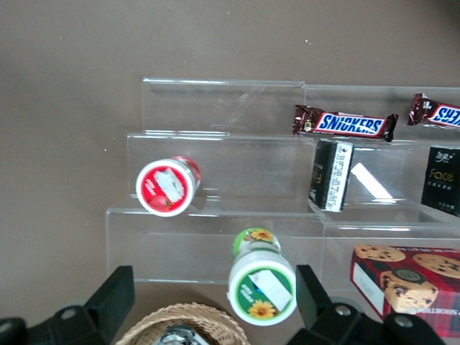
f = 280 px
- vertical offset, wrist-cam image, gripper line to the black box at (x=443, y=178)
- Estimate: 26 mm up.
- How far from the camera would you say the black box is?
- Estimated at 313 mm.
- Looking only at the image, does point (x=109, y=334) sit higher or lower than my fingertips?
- In the image, point (x=109, y=334) appears lower than the fingertips.
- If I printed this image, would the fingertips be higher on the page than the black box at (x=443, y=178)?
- No.
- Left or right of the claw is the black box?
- right
